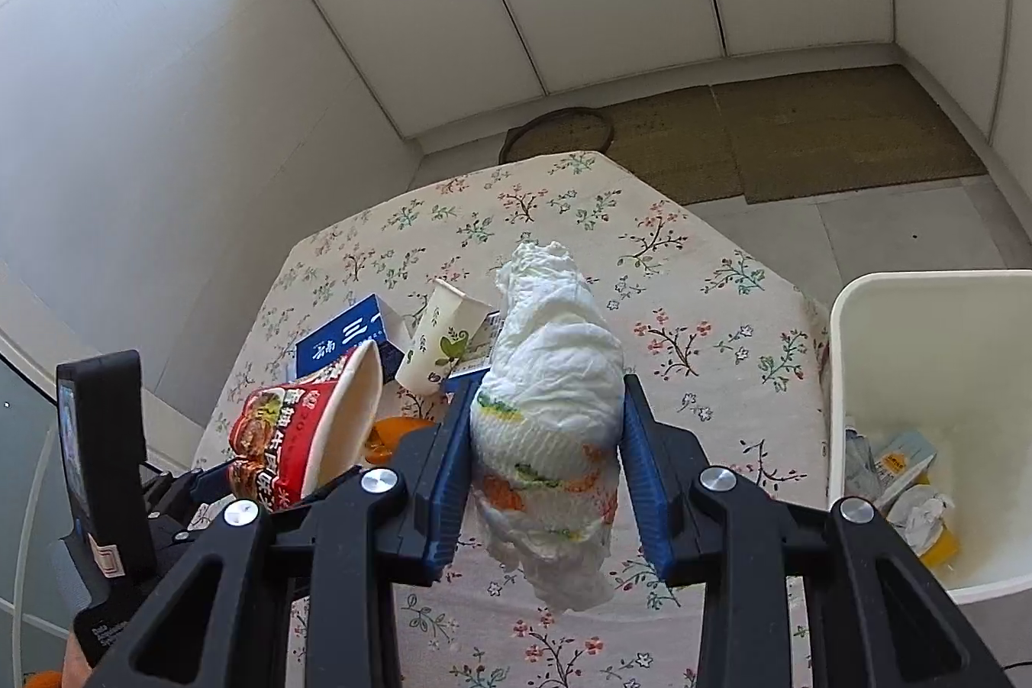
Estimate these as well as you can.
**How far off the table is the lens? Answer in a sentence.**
The camera is at 279 millimetres.

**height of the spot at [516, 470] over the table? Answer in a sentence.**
It's 184 millimetres up.

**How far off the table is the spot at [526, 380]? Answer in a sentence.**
Its height is 190 millimetres.

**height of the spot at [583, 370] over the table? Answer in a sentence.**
Its height is 185 millimetres.

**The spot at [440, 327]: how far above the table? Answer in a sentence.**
It's 59 millimetres up.

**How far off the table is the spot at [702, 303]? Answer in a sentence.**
It's 0 millimetres up.

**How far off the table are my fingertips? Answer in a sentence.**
The tips are 164 millimetres up.

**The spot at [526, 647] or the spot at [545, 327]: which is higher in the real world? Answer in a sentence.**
The spot at [545, 327] is higher.

